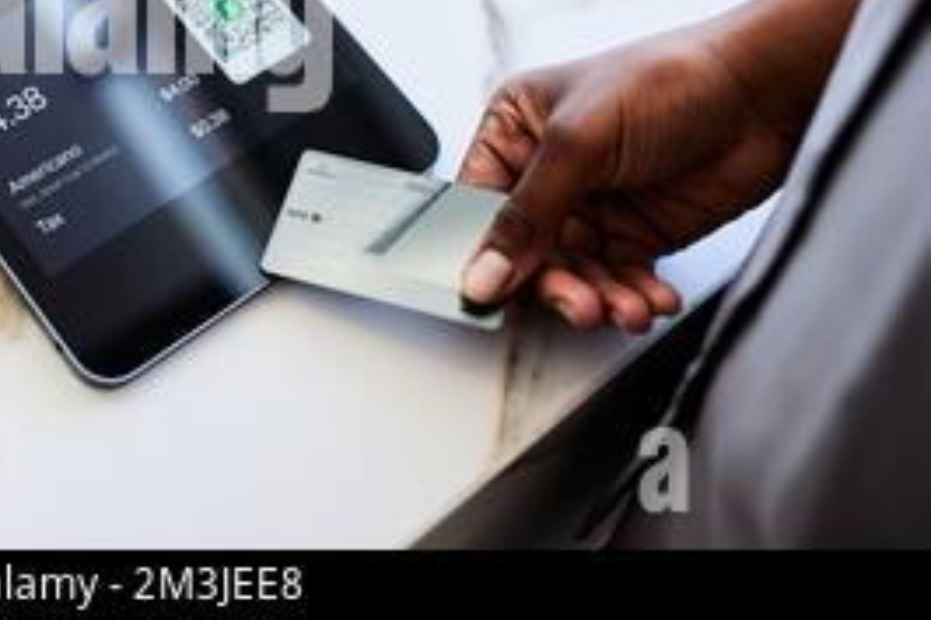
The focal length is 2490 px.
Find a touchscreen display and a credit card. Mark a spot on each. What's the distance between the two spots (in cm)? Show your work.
Touchscreen display: at (113, 113), depth ~ 92.4 cm
Credit card: at (383, 236), depth ~ 88.5 cm
Difference in the image plane ~ 10.5 cm
Depth difference = 92.4 - 88.5 = 3.9 cm
Total distance = sqrt(difference in the image plane**2 + depth difference**2) = sqrt(10.5**2 + 3.9**2) = 11.2 cm
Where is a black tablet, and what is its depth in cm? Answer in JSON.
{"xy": [124, 99], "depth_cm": 92.8}
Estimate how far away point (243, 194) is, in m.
0.907
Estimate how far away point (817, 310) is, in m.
0.796
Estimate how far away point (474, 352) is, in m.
0.876
